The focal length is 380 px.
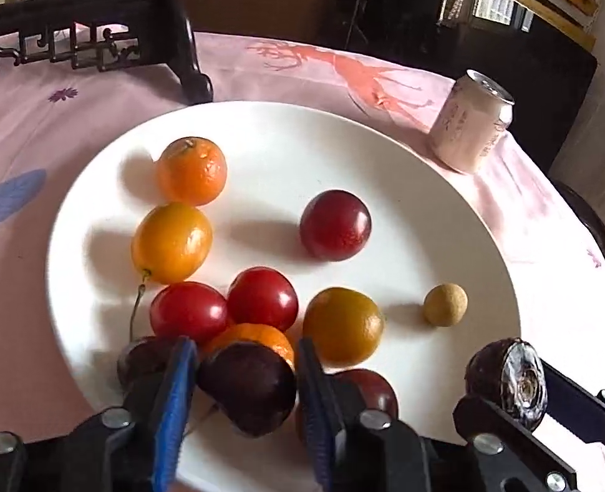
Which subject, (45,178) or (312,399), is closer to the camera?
(312,399)

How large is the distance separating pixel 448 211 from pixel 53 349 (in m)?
0.249

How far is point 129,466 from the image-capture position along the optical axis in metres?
0.064

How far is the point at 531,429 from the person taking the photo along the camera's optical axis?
4.50 inches

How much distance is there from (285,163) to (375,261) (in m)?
0.090

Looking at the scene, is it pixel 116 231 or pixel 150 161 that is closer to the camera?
pixel 116 231

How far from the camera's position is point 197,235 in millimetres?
167

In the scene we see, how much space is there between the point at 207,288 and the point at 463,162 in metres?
0.288

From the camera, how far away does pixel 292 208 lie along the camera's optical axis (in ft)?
0.778

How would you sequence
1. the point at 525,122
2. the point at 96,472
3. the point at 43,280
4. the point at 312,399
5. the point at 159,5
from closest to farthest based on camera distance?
the point at 96,472 → the point at 312,399 → the point at 43,280 → the point at 159,5 → the point at 525,122

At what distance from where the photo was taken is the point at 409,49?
0.927m

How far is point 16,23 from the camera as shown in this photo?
0.662ft

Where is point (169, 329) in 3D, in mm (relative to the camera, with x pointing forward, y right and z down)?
(140, -51, 32)

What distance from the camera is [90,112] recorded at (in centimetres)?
25.5

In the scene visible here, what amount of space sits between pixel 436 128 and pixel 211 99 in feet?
0.697

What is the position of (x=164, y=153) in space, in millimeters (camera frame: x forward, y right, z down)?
(193, -73, -50)

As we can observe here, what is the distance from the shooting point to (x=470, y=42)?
0.926m

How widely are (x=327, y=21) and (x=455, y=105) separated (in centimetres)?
74.3

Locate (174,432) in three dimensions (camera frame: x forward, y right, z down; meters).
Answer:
(0.080, -0.029, 0.044)

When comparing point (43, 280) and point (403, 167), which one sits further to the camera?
point (403, 167)

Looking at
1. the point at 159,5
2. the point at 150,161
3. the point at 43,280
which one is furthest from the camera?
the point at 159,5

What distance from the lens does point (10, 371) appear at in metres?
0.123

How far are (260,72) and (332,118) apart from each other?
0.149 m
